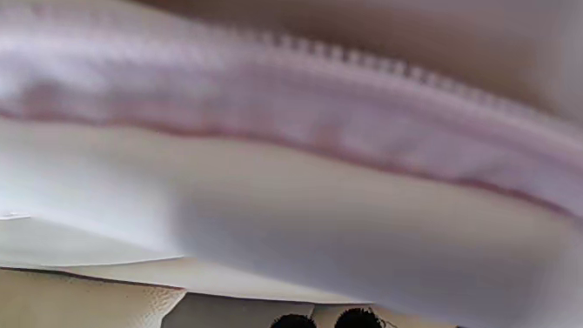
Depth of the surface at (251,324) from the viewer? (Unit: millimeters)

Roughly 506 millimeters.

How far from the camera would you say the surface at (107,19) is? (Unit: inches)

Roughly 4.6 inches.

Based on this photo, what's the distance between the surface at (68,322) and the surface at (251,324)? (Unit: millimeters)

Roughly 210 millimeters.

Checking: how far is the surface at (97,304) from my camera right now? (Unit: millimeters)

Roughly 563 millimeters.

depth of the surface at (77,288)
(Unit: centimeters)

Roughly 58.1 centimeters.

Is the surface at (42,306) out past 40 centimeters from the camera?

Yes.

